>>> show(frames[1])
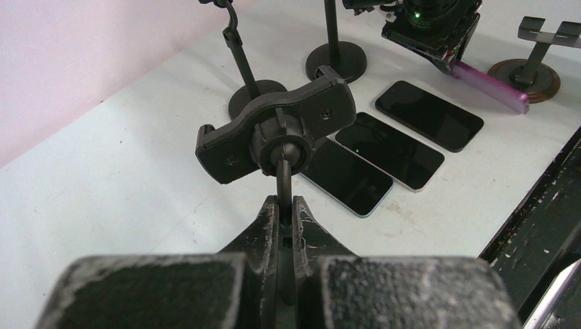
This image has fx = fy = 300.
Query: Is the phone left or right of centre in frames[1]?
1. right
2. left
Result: 1. right
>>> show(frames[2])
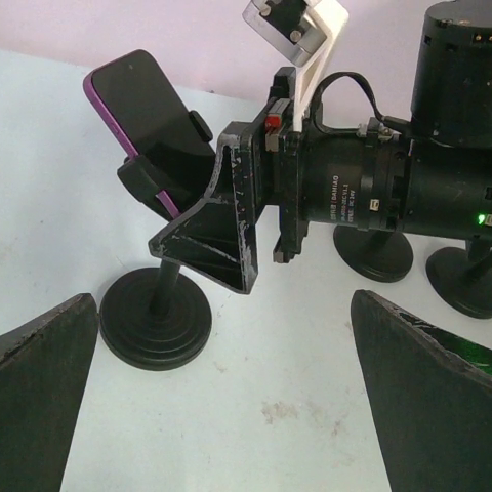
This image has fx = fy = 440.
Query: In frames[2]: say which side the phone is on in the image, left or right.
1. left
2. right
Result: 1. left
